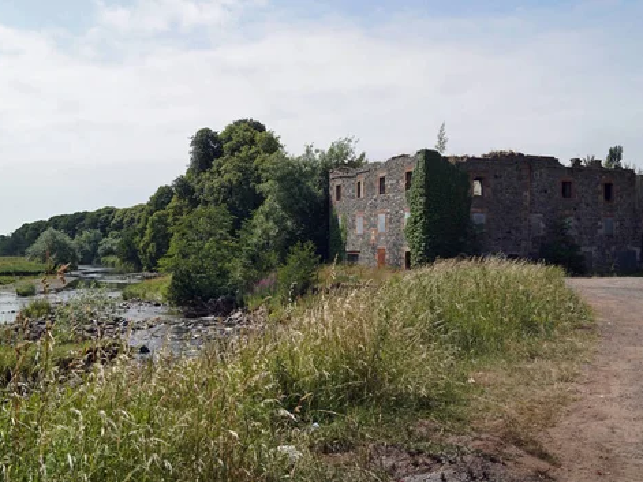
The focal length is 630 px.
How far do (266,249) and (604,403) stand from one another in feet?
103

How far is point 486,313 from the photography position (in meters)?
10.9

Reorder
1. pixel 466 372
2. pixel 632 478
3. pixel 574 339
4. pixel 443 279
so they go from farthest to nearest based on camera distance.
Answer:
1. pixel 443 279
2. pixel 574 339
3. pixel 466 372
4. pixel 632 478

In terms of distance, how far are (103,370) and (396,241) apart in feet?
92.6

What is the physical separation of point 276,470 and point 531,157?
29566 mm

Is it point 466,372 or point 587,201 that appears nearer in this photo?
point 466,372

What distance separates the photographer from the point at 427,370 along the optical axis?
7492 mm

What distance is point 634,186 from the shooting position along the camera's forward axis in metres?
34.0

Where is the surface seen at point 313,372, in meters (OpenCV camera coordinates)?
(-0.09, 1.42, 6.83)

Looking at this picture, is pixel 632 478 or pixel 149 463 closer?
pixel 149 463

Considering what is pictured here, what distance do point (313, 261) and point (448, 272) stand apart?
1292 centimetres

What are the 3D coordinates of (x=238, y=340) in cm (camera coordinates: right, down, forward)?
(-97, 116, 731)

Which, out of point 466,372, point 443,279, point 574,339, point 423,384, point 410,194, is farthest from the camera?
point 410,194

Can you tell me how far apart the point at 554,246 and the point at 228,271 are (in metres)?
16.8

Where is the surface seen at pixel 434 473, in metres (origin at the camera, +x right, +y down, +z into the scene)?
(0.90, 1.84, 4.99)

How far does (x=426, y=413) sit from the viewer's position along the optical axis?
6647 millimetres

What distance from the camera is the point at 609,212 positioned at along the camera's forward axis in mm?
33248

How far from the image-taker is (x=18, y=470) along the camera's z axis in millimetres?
3680

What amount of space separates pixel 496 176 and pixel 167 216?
38.7 metres

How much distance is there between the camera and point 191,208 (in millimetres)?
56332

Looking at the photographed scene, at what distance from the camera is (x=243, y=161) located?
162ft

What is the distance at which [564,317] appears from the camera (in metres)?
12.3

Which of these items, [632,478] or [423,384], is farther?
[423,384]
